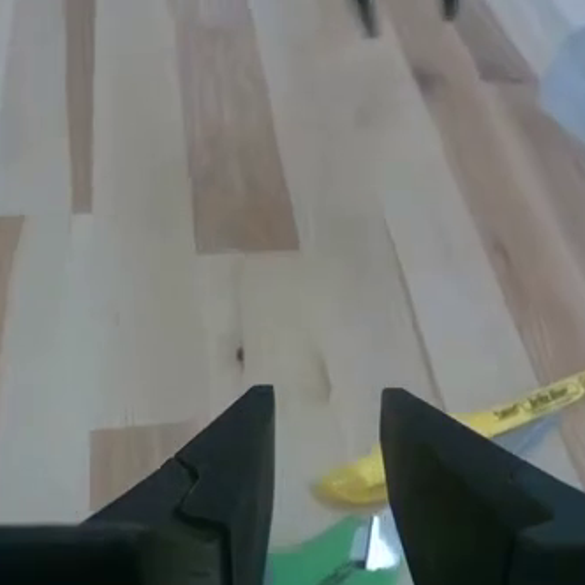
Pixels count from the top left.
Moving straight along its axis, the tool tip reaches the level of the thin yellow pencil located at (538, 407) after 10.1 cm.
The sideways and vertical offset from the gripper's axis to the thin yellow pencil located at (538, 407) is 9.3 cm to the right and 5.8 cm down.
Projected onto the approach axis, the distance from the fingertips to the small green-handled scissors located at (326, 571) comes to 4.4 cm.
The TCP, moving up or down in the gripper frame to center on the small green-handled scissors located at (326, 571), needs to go 8.4 cm down.
